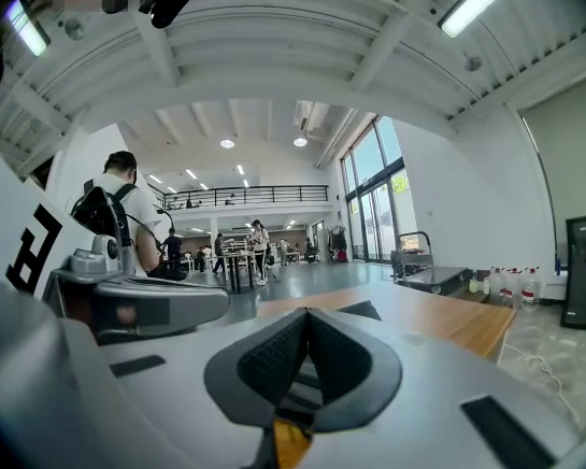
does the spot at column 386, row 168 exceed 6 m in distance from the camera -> No.
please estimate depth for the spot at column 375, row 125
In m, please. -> 3.88
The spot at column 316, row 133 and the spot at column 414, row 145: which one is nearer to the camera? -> spot at column 414, row 145
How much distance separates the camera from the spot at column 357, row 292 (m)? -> 1.13
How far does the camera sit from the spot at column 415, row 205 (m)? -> 2.81
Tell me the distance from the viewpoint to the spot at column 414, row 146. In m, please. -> 2.58
